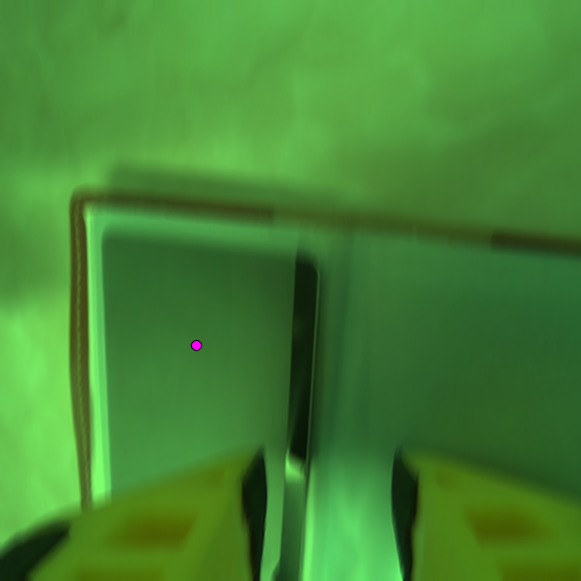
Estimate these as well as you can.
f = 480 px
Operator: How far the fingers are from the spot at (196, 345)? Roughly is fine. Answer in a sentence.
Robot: Right now, the spot at (196, 345) is 44 mm from the gripper tips.
